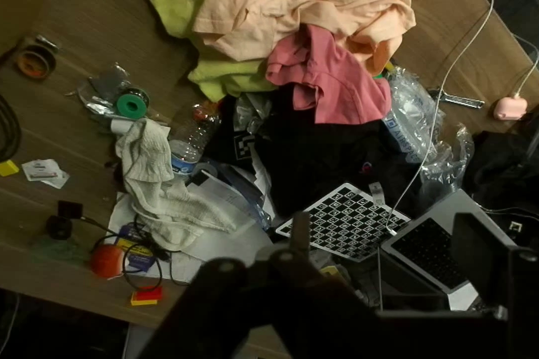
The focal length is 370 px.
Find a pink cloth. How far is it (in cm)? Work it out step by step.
Location: (311, 63)
Endpoints: (279, 42), (371, 121)
Apparent size = √((371 - 279)² + (121 - 42)²) = 121 px
Physical size ≈ 20.1 cm
Distance from the camera = focal length × physical size / apparent size = 370 × 20.1 / 121 = 61.5 cm
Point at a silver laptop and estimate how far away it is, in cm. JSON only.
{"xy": [419, 245], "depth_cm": 83.4}
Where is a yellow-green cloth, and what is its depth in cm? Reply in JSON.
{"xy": [224, 76], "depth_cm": 65.3}
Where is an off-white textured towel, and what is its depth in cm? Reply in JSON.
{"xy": [177, 212], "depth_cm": 81.2}
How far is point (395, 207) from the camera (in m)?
0.765
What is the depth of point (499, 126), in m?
0.868
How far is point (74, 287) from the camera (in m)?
0.956
